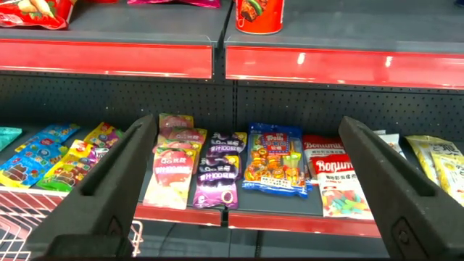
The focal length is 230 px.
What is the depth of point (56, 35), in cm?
30.3
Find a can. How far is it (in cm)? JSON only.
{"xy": [259, 13], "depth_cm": 29.3}
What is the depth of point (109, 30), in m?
0.32
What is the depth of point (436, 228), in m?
0.07
